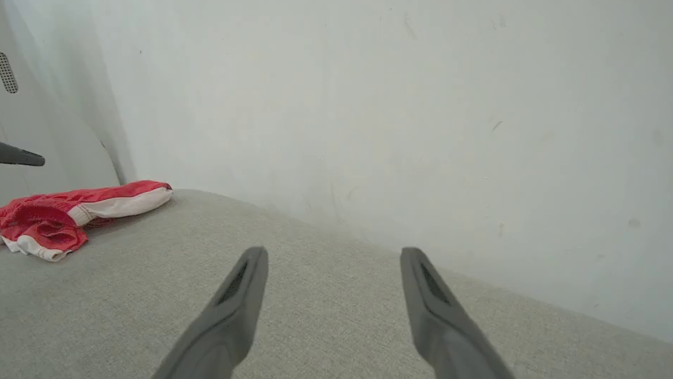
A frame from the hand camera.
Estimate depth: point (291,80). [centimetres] The depth is 58.5 cm.
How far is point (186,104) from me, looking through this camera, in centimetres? That's 78.9 cm.
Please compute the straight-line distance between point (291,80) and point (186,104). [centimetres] Roughly 32.4 cm.
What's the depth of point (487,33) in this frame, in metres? Looks like 0.392 m.
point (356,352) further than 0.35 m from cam No
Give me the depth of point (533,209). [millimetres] About 405 mm from the camera.
